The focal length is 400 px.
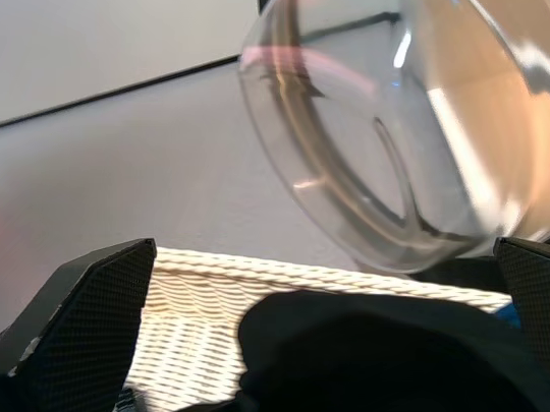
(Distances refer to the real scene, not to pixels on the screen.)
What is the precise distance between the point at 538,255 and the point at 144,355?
297 millimetres

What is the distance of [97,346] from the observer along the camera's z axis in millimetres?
77

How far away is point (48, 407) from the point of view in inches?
2.48

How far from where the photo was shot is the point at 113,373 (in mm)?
82

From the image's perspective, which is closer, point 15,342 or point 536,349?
point 15,342

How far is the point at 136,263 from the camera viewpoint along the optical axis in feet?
0.310

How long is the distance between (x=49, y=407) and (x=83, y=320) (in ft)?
0.049

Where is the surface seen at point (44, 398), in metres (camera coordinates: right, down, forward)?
(-0.036, 0.030, 0.062)

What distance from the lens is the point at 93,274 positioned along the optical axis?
0.255 ft

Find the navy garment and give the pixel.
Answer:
(506, 314)

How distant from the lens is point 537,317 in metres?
0.087

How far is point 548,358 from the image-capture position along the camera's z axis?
0.274 feet

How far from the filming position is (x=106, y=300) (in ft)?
0.266

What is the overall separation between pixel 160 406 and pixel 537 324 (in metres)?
0.269

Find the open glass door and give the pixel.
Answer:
(415,123)

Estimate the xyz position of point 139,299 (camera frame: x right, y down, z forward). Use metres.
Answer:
(-0.032, 0.022, 0.095)
